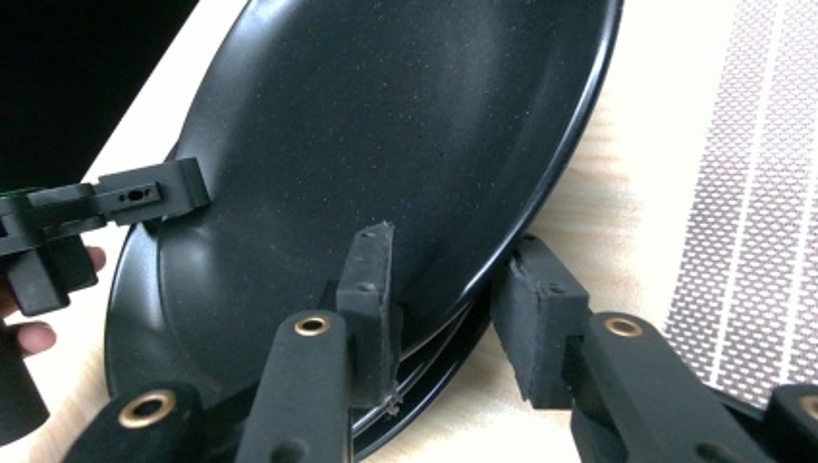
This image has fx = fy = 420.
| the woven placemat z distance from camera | 10.9 centimetres |
